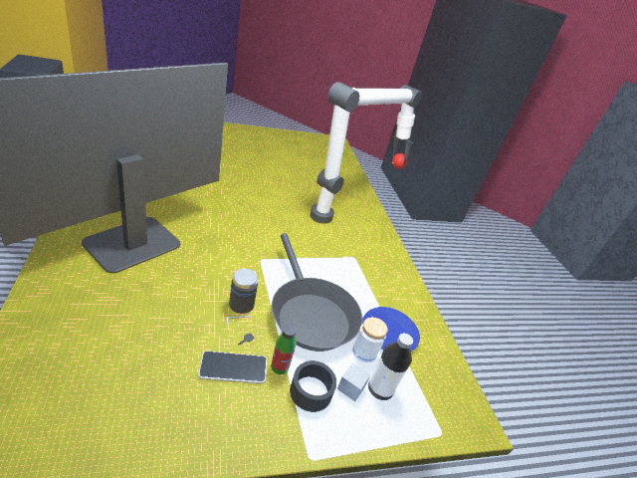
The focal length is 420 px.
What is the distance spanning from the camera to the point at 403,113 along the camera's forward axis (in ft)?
5.221

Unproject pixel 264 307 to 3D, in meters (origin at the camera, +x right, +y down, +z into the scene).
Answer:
(-0.143, 0.180, 1.105)

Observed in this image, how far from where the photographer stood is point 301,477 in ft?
2.656

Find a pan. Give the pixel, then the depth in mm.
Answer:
(316, 309), 1132 mm

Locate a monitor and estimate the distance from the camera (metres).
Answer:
[107,152], 0.980 metres

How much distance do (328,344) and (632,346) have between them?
6.934 feet

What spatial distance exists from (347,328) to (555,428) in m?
1.255

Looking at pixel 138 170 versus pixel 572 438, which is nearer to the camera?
pixel 138 170

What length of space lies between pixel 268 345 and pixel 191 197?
65.6 centimetres

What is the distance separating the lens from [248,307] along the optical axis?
105.8 centimetres

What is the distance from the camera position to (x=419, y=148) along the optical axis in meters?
2.794

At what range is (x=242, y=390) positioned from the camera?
0.902m

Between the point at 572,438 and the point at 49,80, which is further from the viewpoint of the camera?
the point at 572,438

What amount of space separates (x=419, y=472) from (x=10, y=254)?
76.53 inches

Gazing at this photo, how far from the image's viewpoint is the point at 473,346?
2030 mm

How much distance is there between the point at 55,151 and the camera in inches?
35.01

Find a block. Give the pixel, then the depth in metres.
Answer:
(353, 381), 0.920 metres

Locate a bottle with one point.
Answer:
(284, 350)

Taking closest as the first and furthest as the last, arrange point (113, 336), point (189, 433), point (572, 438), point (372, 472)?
point (189, 433), point (113, 336), point (372, 472), point (572, 438)

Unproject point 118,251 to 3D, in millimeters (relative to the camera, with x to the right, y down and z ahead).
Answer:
(-545, 34, 1142)

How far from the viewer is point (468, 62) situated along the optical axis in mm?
2315
